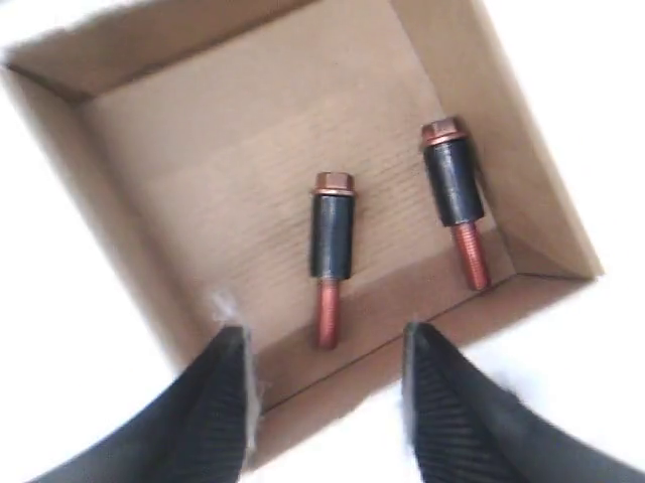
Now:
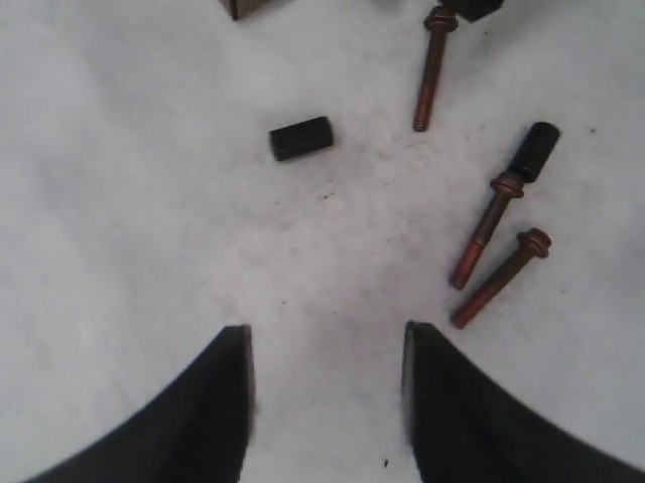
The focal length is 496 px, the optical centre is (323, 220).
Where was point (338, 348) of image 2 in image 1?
out of view
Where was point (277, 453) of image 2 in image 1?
out of view
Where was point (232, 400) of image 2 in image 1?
on the gripper
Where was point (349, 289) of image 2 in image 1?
out of view
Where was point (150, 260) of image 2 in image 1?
out of view
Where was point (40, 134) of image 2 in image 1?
out of view
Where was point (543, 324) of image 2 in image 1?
out of view
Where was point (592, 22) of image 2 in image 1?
out of view
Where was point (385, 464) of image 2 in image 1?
out of view
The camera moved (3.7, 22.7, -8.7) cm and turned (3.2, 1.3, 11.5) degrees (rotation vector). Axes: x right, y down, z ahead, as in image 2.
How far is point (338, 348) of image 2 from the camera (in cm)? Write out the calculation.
In image 1: out of view, so can't triangulate
Estimated depth ≈ 27.5 cm
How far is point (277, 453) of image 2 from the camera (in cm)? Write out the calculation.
In image 1: out of view, so can't triangulate
Estimated depth ≈ 26.4 cm
